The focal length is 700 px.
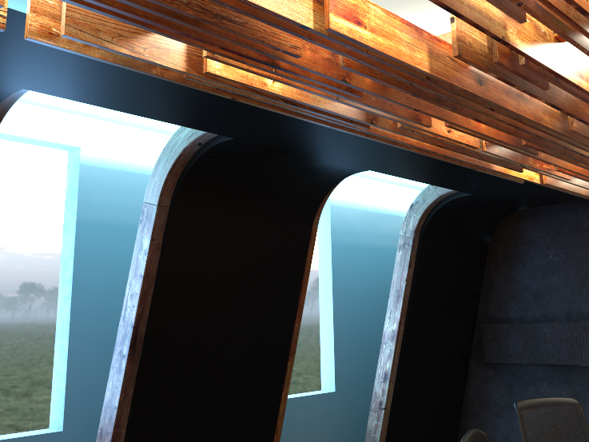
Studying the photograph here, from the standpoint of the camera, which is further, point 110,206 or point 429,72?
point 110,206

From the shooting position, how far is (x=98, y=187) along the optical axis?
6020 mm

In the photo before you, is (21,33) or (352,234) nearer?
(21,33)

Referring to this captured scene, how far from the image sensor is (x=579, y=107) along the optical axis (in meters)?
3.85

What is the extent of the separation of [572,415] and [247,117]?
3.44 meters

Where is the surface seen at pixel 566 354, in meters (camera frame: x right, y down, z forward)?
(2.99, 1.45, 7.90)

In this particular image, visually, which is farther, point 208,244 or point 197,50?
point 208,244

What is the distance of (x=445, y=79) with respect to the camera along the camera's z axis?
10.4ft

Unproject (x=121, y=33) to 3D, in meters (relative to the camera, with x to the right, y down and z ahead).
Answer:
(-0.70, -0.76, 2.77)

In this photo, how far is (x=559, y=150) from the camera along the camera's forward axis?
185 inches

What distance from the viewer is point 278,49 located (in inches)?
108

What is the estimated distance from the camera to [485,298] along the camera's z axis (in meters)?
8.62

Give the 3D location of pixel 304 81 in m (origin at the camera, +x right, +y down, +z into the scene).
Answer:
(0.04, -0.64, 3.17)

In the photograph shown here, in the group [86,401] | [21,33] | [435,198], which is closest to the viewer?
[21,33]

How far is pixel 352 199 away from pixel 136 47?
19.8 feet

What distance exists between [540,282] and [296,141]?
4568 millimetres

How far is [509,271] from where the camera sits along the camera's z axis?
27.7 feet

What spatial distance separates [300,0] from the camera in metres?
2.54

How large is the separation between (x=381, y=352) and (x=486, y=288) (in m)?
1.83

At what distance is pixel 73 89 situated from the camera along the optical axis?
362 centimetres

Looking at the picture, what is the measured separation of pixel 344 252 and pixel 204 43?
5.89 meters

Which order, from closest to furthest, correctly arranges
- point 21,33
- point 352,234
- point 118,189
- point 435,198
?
point 21,33 < point 118,189 < point 435,198 < point 352,234

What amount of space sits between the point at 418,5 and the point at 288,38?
1.37 m
